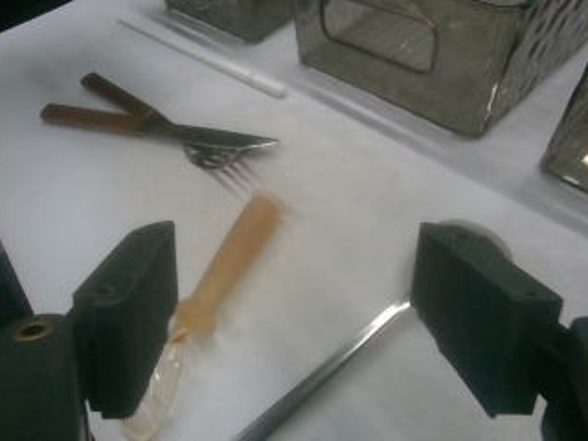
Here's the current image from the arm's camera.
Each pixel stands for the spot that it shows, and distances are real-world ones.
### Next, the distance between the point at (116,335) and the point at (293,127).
218mm

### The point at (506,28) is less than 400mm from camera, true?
Yes

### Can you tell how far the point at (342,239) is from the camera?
209mm

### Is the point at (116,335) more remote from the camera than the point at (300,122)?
No

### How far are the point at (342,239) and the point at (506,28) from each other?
122mm

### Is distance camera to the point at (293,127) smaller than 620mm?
Yes

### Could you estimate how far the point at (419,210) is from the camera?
215mm

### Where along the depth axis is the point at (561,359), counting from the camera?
66mm

